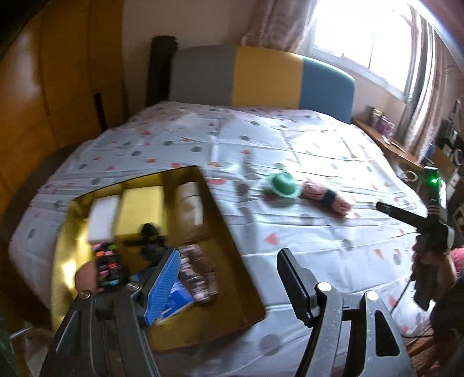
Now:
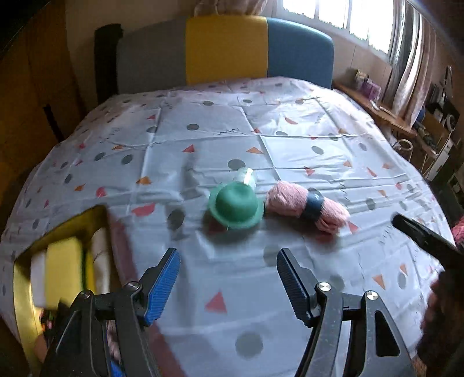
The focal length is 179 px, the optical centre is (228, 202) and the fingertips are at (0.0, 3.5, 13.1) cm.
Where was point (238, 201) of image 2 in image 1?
[287, 181]
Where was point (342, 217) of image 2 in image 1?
[350, 203]
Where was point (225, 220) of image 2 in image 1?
[278, 192]
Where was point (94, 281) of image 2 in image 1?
[184, 212]
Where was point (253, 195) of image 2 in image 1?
[294, 181]
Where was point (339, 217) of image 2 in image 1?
[348, 202]
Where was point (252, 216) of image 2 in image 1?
[294, 193]
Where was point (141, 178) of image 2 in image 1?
[211, 162]
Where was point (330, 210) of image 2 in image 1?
[343, 197]
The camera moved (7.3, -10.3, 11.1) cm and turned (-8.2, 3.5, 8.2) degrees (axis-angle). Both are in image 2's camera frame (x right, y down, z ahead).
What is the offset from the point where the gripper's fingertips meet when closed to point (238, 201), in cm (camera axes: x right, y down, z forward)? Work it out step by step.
Same point in image 1: (287, 181)
Lens distortion: small
With the camera's turn undone = (287, 181) rotated by (8.2, -3.5, -8.2) degrees = (271, 147)
Parallax in y = 147 - 201 = -54 px
Pixels from centre = 147 - 202 = -55 px
Depth = (focal length * move down - pixels from centre * move ahead) / parallax = (179 * (-10.3) - (-55) * 11.1) / (-54) = (-1843.7 - (-610.5)) / (-54) = -1233.2 / (-54) = 22.8 cm
Right of the camera = (x - centre x) * depth / focal length = (238 - 228) * 22.8 / 179 = 1.3 cm
Down from the camera = (y - centre y) * depth / focal length = (201 - 202) * 22.8 / 179 = -0.1 cm
From the fingertips = (right, down, depth) - fingertips = (1.3, -0.1, 22.8) - (0.0, 3.5, 13.1) = (1.3, -3.6, 9.7) cm
Would closing now pinch that exact spot? no
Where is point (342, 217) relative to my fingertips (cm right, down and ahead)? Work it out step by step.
Same point in image 1: (350, 203)
Lens distortion: too large to triangulate
Depth by eye ≈ 21.8 cm
Right of the camera ≈ 16.4 cm
Down from the camera ≈ 2.2 cm
From the fingertips = (right, down, depth) - fingertips = (16.4, 2.2, 21.8) - (0.0, 3.5, 13.1) = (16.4, -1.3, 8.7) cm
Would closing now pinch that exact spot? no
